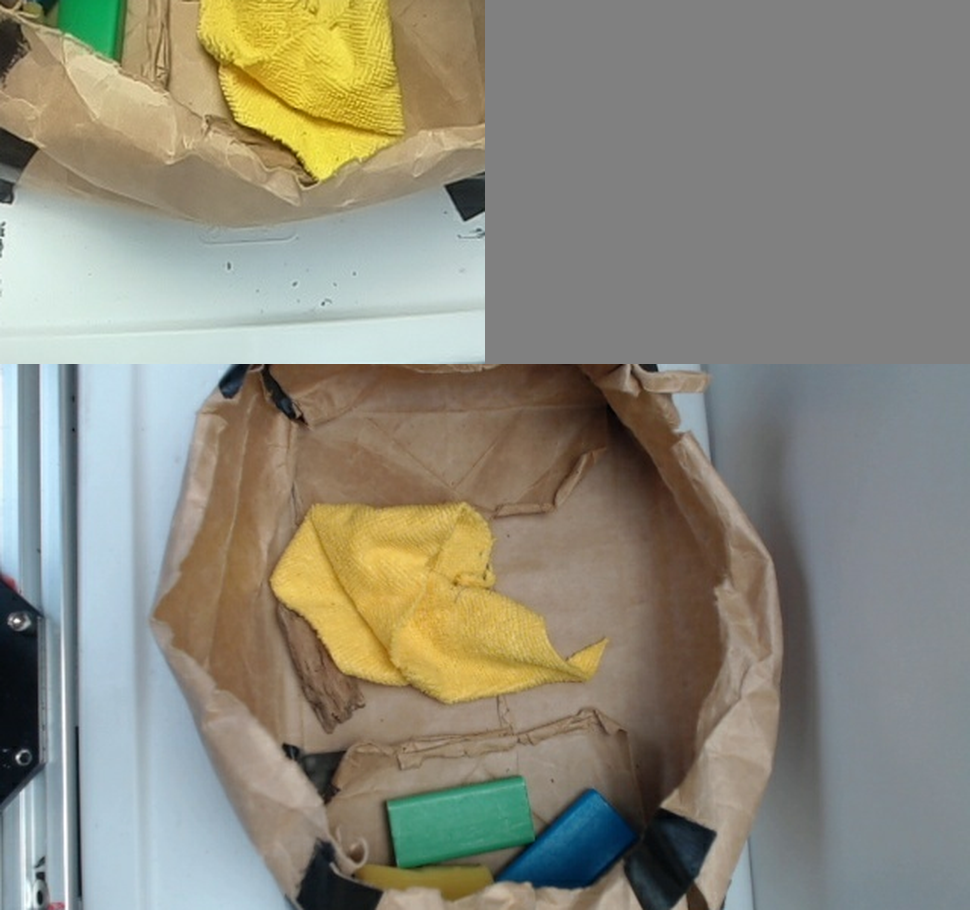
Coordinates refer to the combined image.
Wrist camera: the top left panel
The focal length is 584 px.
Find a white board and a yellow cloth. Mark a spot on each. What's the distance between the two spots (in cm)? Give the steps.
White board: pixel (267, 290), depth ≈ 27.7 cm
Yellow cloth: pixel (302, 50), depth ≈ 26.0 cm
Gap in the image plane ≈ 11.0 cm
Depth gap = 27.7 − 26.0 = 1.7 cm
Distance = √(gap in the image plane² + depth gap²) = √(11.0² + 1.7²) = 11.1 cm
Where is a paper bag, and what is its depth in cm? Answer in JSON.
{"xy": [180, 173], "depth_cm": 16.5}
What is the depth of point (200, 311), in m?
0.278
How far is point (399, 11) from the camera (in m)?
0.286
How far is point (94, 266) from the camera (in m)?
0.281
